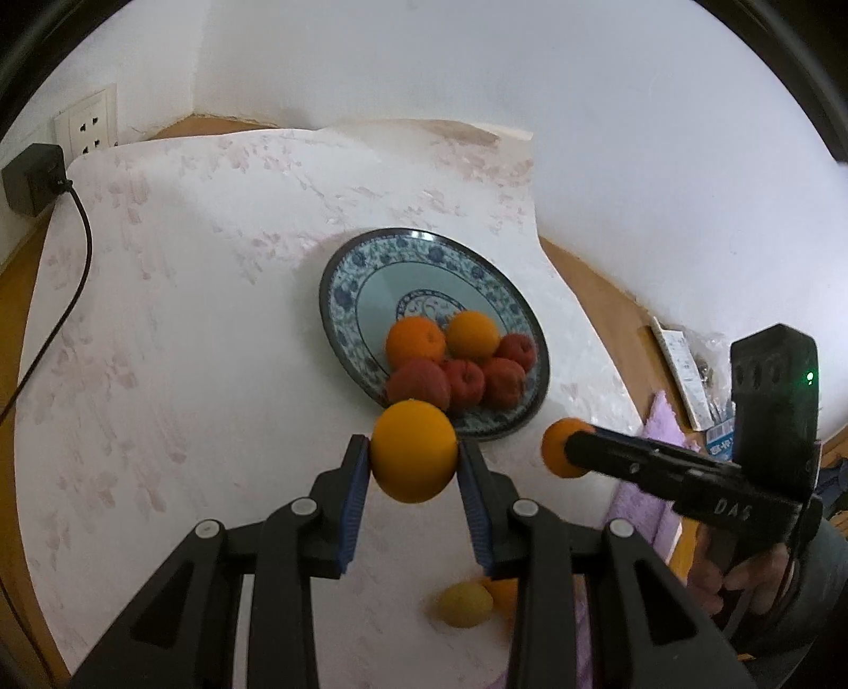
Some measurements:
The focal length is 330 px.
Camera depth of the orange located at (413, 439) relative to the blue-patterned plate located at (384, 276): closer.
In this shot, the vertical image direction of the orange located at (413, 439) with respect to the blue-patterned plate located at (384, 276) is down.
